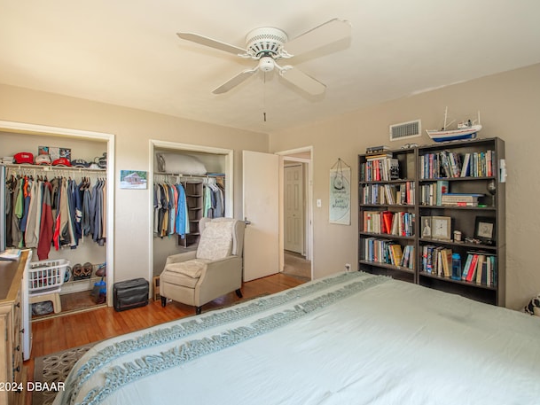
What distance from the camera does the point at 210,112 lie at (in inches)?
139

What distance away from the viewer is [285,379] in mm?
942

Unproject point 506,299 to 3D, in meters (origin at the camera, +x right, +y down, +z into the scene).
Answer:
(2.07, 0.85, 2.35)

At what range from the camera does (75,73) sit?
245 cm

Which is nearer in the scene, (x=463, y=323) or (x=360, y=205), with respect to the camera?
(x=463, y=323)

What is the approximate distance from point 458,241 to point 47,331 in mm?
3938

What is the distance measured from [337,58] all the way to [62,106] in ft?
9.43

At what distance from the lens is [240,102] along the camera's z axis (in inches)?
122

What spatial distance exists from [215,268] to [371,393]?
7.58 ft

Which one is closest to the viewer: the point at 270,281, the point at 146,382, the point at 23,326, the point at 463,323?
the point at 146,382

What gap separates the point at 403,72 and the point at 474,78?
717 millimetres

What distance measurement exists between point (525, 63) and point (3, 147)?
17.6ft

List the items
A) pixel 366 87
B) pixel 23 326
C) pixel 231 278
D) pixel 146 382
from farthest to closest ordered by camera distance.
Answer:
pixel 231 278 → pixel 366 87 → pixel 23 326 → pixel 146 382

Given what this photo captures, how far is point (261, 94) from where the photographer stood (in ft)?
9.40

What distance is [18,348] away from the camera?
63.8 inches

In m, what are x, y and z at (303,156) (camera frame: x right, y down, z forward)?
(0.68, -0.93, 5.48)

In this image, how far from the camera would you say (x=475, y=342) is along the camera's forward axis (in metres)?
1.19

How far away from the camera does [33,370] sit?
202 cm

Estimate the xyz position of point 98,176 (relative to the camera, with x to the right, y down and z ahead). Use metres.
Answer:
(-2.35, -0.35, 3.75)

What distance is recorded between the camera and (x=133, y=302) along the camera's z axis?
10.3 ft

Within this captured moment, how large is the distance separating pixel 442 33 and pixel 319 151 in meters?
2.19

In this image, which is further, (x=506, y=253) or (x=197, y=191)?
(x=197, y=191)

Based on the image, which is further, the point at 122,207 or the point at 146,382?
the point at 122,207
